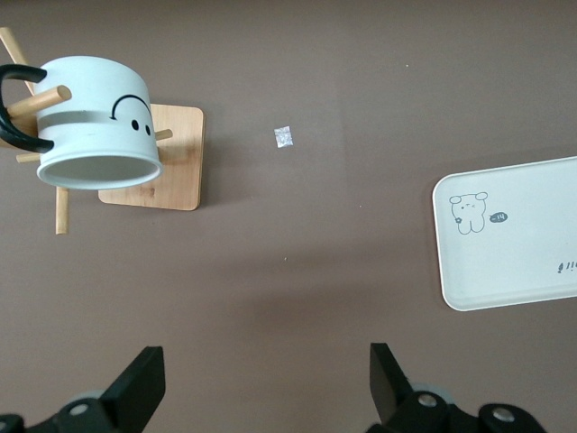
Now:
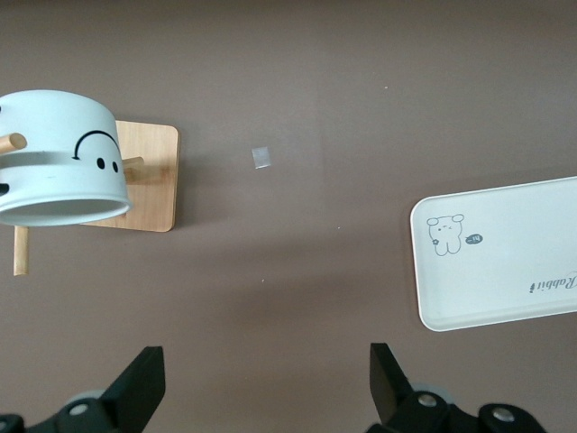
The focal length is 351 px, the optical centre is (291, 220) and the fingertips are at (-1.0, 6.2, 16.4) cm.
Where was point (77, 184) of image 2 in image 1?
[113, 142]
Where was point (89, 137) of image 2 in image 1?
[125, 100]
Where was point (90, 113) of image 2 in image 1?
[126, 78]
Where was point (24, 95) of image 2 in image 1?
[68, 60]
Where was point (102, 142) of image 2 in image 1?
[136, 106]
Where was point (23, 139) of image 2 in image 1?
[69, 91]
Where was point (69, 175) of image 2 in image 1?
[107, 133]
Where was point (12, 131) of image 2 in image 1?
[58, 85]
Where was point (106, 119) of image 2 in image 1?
[140, 86]
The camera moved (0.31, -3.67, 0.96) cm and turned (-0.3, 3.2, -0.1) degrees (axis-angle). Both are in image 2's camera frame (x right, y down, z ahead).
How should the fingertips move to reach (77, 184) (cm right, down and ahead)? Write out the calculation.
Match in image 1: (113, 142)
Lens distortion: small
Corrected for the turn = (113, 142) rotated by (0.3, -3.2, 0.1) degrees = (88, 137)
Disparity in y = 137 - 184 = -47 px
Pixels from centre = 137 - 220 = -83 px
Depth = (focal length · move down - pixels from centre · move ahead) / disparity = (351 · (-3.67) - (-83) · 0.96) / (-47) = (-1288.17 - (-79.68)) / (-47) = -1208.49 / (-47) = 25.7 cm
Right of the camera ≈ -15.9 cm
Down from the camera ≈ -2.7 cm
Offset = (right, down, depth) - fingertips = (-15.9, -2.7, 25.7) - (-1.0, 6.2, 16.4) = (-14.9, -8.9, 9.3) cm
Between the fingers? no
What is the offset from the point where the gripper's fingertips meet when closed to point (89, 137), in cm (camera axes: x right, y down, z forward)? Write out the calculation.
Match in image 1: (125, 100)
Lens distortion: small
Corrected for the turn = (125, 100) rotated by (0.3, -3.2, 0.1) degrees = (100, 94)
Disparity in y = 94 - 137 = -43 px
Pixels from centre = 94 - 220 = -126 px
Depth = (focal length · move down - pixels from centre · move ahead) / disparity = (351 · (-3.67) - (-126) · 0.96) / (-43) = (-1288.17 - (-120.96)) / (-43) = -1167.21 / (-43) = 27.1 cm
Right of the camera ≈ -15.7 cm
Down from the camera ≈ -6.5 cm
Offset = (right, down, depth) - fingertips = (-15.7, -6.5, 27.1) - (-1.0, 6.2, 16.4) = (-14.7, -12.7, 10.7) cm
Between the fingers? no
